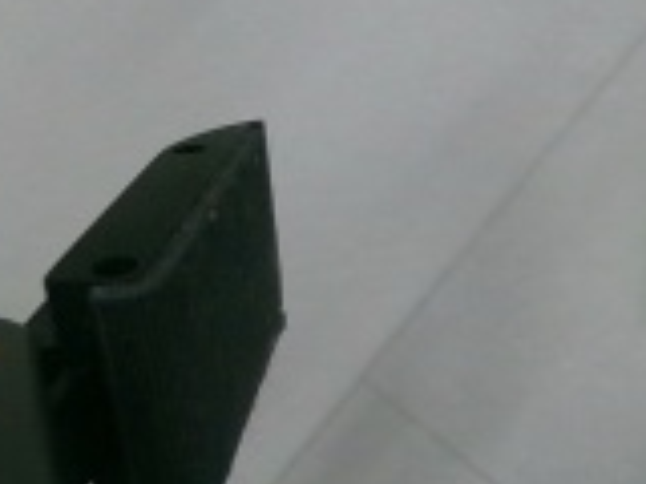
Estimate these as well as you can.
Report the depth difference of point [474, 82] with respect to point [203, 477]. Roughly is fine. Roughly 82 mm.
Estimate the distance between the camera and point [42, 106]. Roughly is fine. Roughly 183 mm.
how far away is point [627, 453] from the camera in this shot
Roughly is fine. Its depth is about 150 mm.
Which object has the greater depth, point [143, 239] or point [643, 256]? That would be point [643, 256].
What distance separates point [42, 106] from point [143, 239]? Roughly is fine. It's about 106 mm.
What's the straight distance from point [627, 453] over to point [643, 256]? Roughly is fine. Around 37 mm, point to point.
What depth does the camera see point [296, 227] at? Roughly is fine. It's roughly 170 mm from the lens.
